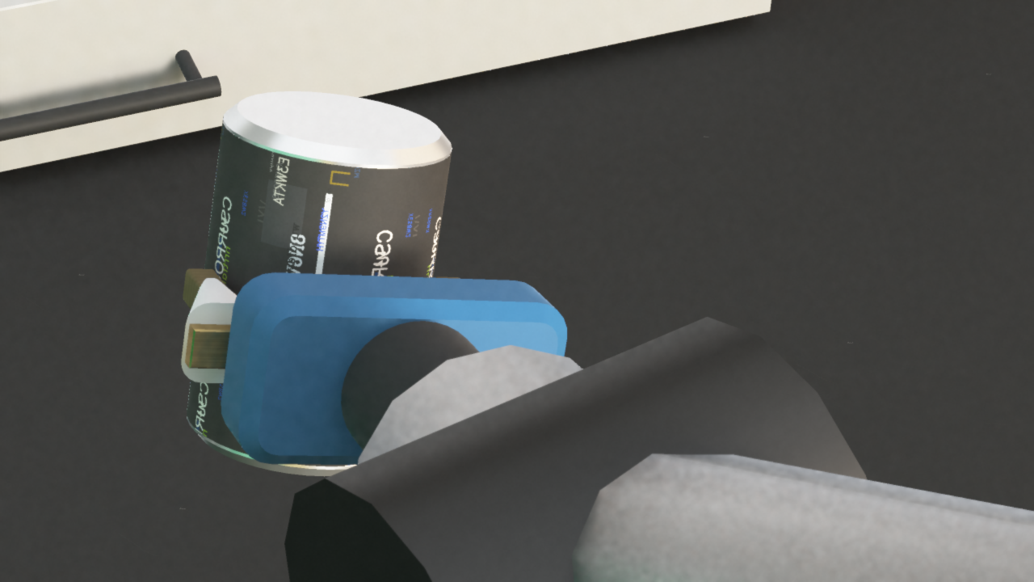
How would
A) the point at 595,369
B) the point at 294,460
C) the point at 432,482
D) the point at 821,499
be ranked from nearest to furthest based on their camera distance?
the point at 821,499
the point at 432,482
the point at 595,369
the point at 294,460

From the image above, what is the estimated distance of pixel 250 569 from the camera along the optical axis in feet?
4.459

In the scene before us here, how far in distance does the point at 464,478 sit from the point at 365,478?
0.025 metres

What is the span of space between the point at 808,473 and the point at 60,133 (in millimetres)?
911

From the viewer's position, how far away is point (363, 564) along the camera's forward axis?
0.719 meters

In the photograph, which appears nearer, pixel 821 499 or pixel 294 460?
pixel 821 499

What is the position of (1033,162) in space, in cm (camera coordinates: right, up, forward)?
(28.0, 6.9, 160.7)

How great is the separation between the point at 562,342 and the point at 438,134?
3.70 inches

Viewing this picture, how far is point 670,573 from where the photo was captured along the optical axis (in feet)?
2.206

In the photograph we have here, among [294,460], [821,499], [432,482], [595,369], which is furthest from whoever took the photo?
[294,460]

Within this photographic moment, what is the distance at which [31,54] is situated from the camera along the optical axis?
1503mm

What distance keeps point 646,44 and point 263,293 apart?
829 millimetres

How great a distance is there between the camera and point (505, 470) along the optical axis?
712 mm

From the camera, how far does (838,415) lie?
1.452 metres

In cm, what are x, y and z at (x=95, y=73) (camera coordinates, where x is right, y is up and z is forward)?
(-21.7, 11.2, 152.6)

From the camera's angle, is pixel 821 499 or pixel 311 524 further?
pixel 311 524

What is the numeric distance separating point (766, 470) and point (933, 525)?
0.068m

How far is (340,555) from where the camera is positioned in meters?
0.731

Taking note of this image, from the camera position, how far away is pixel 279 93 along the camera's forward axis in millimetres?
972

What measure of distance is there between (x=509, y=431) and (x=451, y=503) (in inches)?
1.24

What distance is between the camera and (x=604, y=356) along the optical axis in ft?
4.845

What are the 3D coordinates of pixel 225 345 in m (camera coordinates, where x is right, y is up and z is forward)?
(-0.087, -0.016, 0.889)

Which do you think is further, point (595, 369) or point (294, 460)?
point (294, 460)
